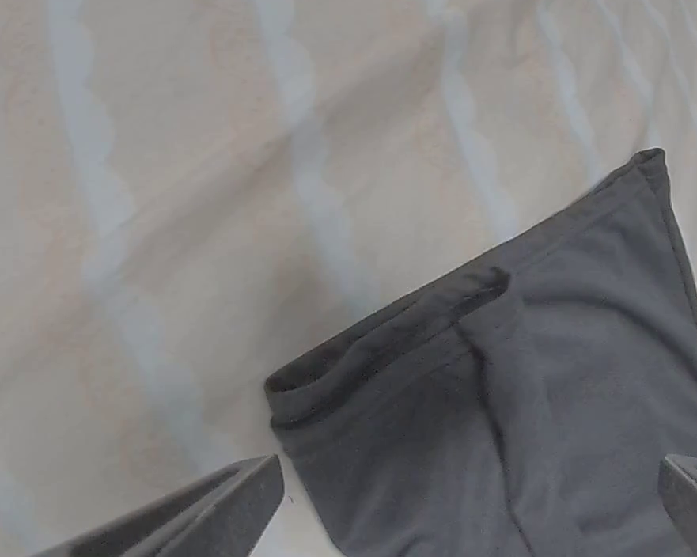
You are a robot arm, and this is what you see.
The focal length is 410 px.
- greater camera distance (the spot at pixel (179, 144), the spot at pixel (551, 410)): The spot at pixel (551, 410).
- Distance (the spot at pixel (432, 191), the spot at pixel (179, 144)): 101 mm.
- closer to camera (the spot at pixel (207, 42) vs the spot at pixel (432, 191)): The spot at pixel (207, 42).
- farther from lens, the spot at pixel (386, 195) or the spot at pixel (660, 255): The spot at pixel (660, 255).
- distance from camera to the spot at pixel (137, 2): 135 mm.
